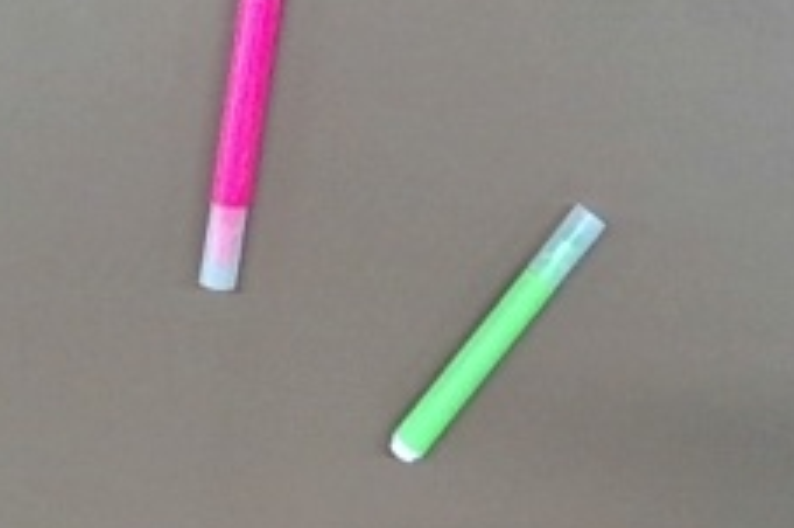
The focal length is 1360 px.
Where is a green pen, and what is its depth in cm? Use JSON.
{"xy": [543, 277], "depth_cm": 57.1}
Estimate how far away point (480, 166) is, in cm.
57.0
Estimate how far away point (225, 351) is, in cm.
58.4
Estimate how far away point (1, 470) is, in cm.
59.4
